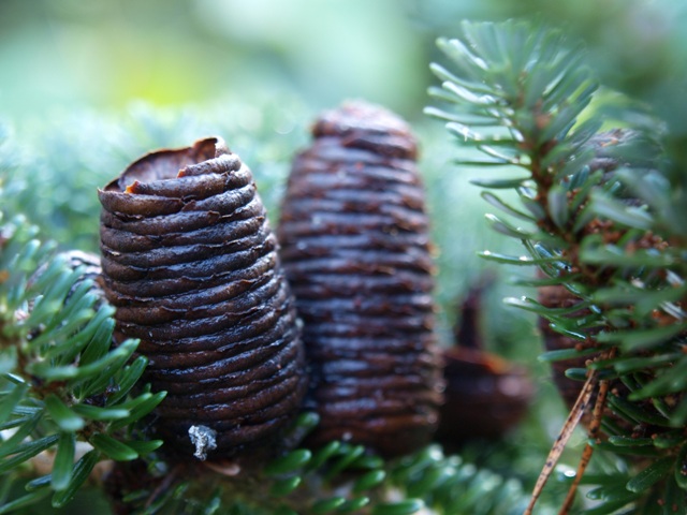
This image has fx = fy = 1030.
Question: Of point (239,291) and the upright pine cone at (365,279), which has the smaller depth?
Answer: point (239,291)

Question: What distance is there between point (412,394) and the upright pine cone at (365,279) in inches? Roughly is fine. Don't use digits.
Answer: one inch

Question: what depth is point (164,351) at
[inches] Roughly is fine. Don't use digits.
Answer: seven inches

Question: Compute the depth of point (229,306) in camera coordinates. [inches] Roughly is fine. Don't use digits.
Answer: seven inches

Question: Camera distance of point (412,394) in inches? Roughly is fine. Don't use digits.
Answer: nine inches

